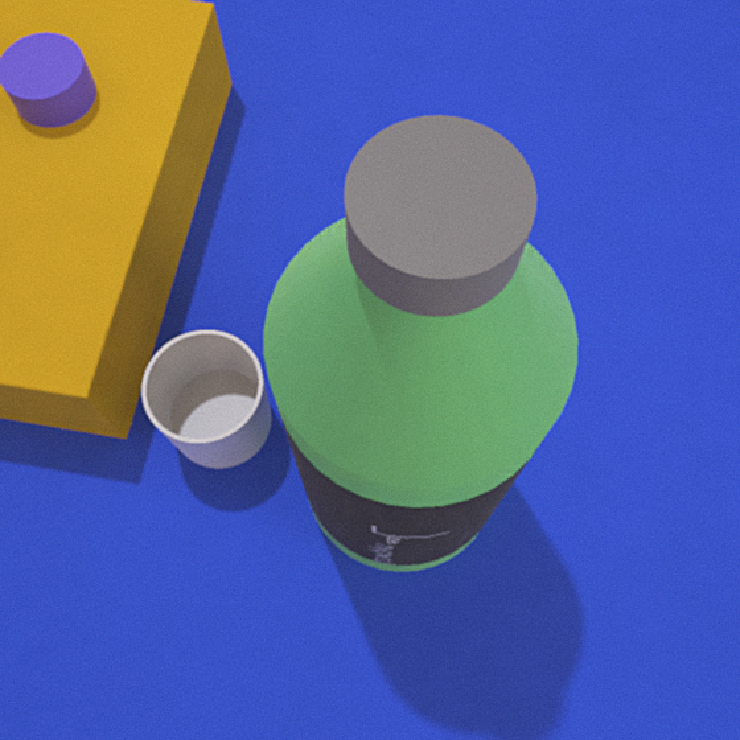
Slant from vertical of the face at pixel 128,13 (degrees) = 90
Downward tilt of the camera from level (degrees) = 68
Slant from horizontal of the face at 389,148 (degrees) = 0
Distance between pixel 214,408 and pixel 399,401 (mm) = 154
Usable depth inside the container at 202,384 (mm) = 30
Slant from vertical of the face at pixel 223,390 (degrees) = 90
